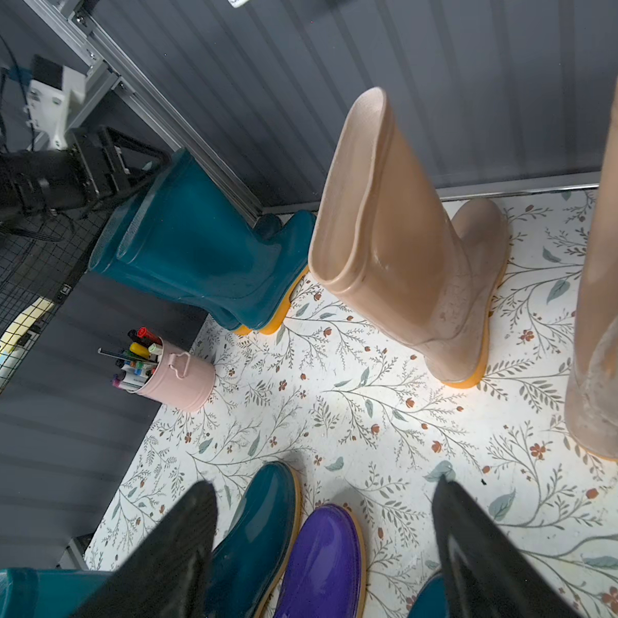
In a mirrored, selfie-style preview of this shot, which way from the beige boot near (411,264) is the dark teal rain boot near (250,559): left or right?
right
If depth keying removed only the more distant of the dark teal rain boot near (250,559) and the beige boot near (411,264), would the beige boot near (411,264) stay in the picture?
yes
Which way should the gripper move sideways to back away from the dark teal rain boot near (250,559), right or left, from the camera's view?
right
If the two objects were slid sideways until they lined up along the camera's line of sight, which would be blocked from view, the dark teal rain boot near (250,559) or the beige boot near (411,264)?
the dark teal rain boot
